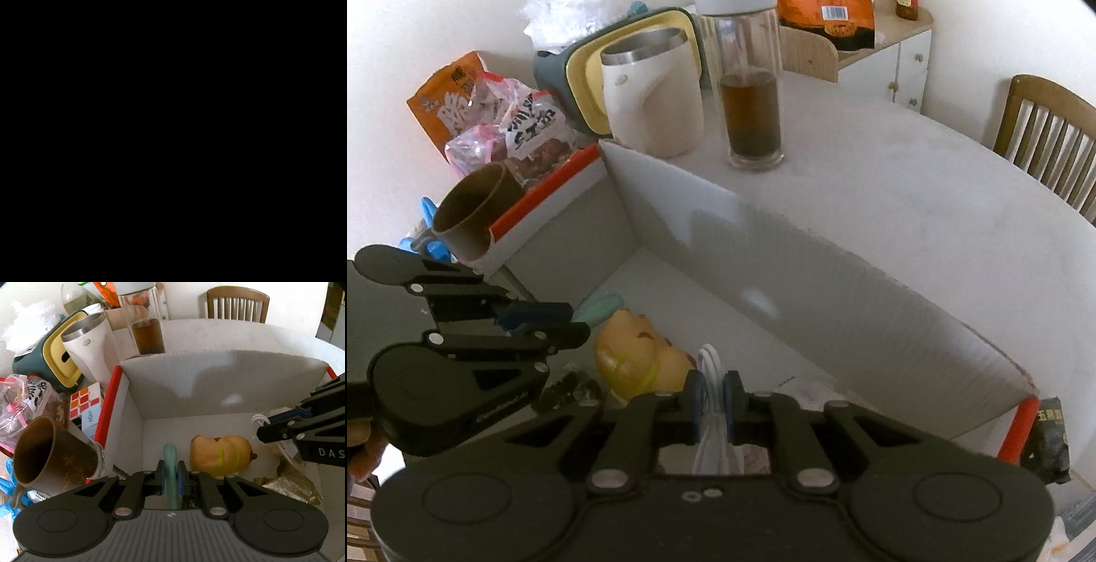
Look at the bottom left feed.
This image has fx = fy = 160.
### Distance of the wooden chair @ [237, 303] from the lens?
About 75.7 cm

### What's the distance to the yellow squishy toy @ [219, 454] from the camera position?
About 15.5 cm

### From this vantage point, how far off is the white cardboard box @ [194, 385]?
About 18.6 cm

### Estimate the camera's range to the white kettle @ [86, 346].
About 20.0 cm

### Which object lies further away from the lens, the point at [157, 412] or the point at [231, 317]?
The point at [231, 317]

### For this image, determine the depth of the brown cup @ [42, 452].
About 16.7 cm

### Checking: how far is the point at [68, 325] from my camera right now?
About 23.4 cm

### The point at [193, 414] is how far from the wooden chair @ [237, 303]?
About 101.5 cm

